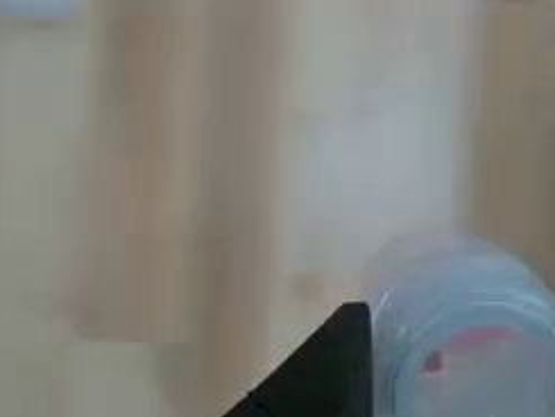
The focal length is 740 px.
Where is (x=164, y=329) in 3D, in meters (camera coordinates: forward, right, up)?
(0.345, -0.050, -0.055)

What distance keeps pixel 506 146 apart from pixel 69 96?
208 millimetres

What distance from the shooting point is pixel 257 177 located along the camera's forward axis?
0.35 metres

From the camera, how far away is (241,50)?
34.8 cm

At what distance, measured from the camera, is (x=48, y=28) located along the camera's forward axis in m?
0.34

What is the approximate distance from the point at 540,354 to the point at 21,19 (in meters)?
0.31

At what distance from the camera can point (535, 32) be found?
36.1cm

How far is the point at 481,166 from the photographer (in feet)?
1.18

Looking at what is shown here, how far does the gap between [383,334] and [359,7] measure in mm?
283

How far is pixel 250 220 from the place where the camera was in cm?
34.8

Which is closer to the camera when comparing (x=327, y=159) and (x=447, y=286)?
(x=447, y=286)

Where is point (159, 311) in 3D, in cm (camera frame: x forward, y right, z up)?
(34.5, -5.2, -4.7)

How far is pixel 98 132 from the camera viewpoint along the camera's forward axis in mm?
343

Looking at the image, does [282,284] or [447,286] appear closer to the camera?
[447,286]

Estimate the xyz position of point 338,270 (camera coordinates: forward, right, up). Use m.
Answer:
(0.352, 0.030, -0.030)

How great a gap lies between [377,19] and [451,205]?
0.321 feet

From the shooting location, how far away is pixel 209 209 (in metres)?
0.35

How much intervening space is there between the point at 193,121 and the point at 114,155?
3.8 centimetres

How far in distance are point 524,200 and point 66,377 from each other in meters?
0.23

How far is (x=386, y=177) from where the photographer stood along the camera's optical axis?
0.35m
